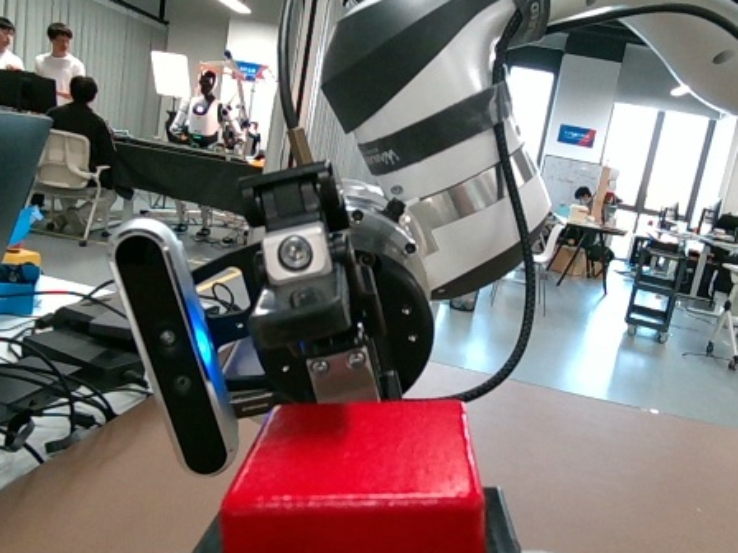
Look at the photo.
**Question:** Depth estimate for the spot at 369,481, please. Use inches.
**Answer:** 4.8 inches from the camera.

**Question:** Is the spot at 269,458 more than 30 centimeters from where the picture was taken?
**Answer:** no

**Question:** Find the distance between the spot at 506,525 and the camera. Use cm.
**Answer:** Roughly 13.6 centimeters.

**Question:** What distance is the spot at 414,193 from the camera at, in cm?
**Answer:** Close to 38.2 centimeters.

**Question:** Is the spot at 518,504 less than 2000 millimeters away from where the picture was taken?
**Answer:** yes

